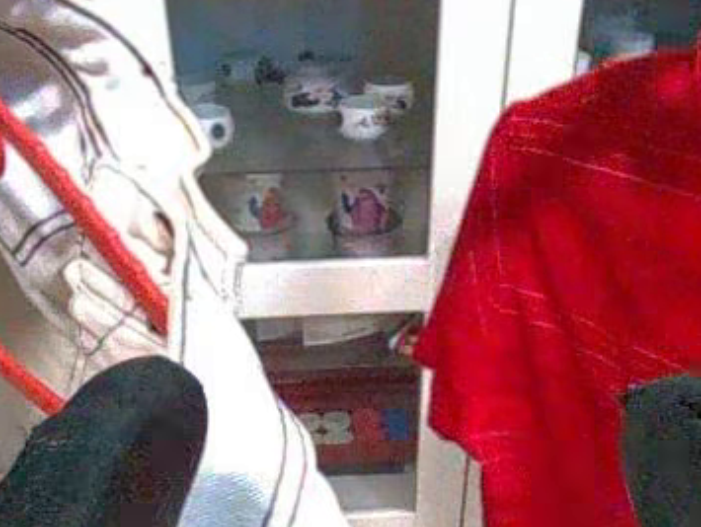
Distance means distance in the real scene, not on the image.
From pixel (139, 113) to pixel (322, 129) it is 0.601 m.
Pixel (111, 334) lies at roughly 0.213 m from the camera.
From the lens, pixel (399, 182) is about 0.822 m away.
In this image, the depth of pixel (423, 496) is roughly 0.947 m.
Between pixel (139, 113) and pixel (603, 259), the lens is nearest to pixel (139, 113).
